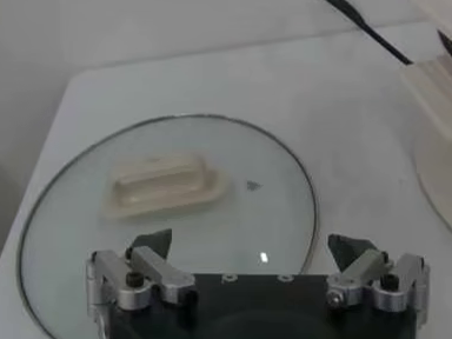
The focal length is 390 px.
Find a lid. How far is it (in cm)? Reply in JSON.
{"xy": [245, 234], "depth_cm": 34.1}
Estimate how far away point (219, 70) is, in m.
0.54
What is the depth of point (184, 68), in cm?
55.4
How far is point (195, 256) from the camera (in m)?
0.33
